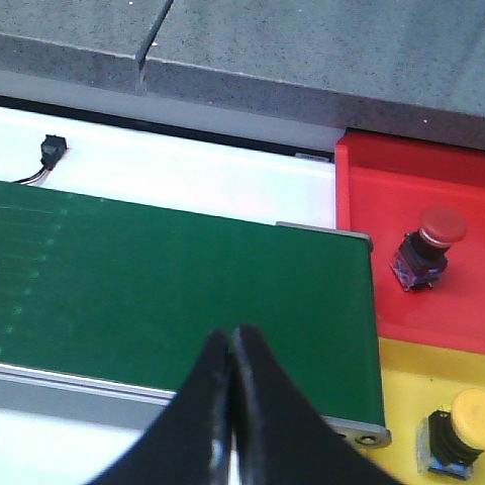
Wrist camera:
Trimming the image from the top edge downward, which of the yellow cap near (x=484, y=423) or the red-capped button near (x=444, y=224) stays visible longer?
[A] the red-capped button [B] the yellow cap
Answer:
B
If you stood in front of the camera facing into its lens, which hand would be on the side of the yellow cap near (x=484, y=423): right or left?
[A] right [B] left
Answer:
B
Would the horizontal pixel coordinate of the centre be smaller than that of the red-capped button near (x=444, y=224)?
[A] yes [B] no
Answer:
A
